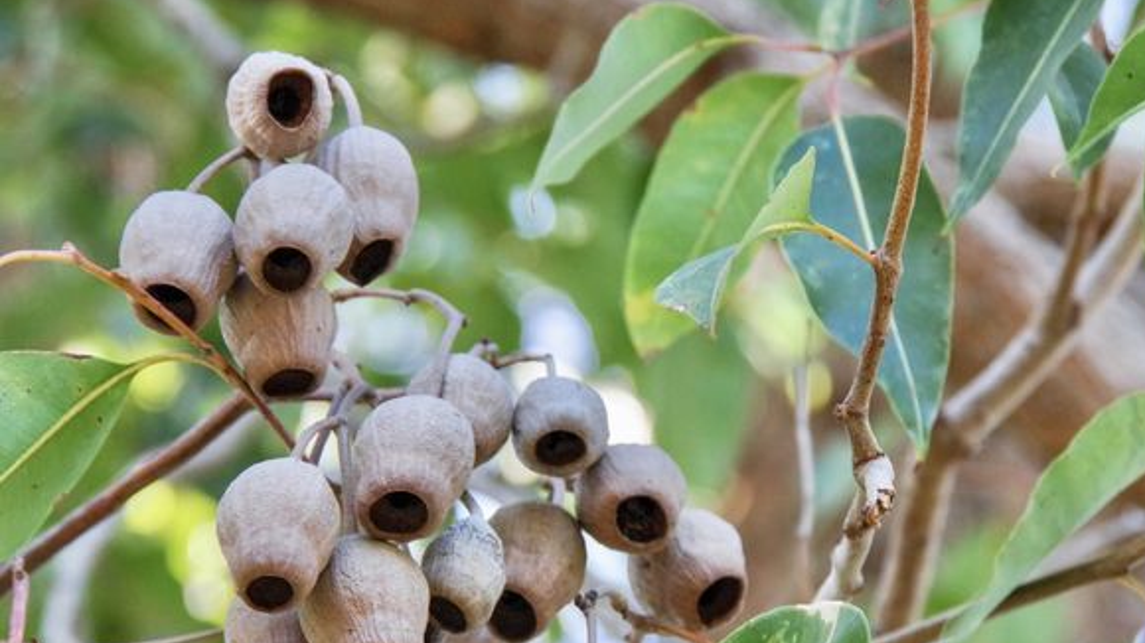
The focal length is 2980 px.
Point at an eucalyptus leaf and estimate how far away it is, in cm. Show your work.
Position in the image: (849, 279)
Edge pixels: (838, 125), (924, 448)
Span in the image = √((924 − 838)² + (448 − 125)²) = 334 px
Physical span ≈ 8.0 cm
Depth = focal length × physical span / span in the image = 2980 × 8.0 / 334 = 71.4 cm
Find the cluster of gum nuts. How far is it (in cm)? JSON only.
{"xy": [409, 466], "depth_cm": 58.4}
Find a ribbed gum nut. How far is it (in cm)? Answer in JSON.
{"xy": [368, 616], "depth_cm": 57.4}
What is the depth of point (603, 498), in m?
0.627
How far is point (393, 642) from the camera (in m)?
0.574
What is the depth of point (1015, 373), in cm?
81.8
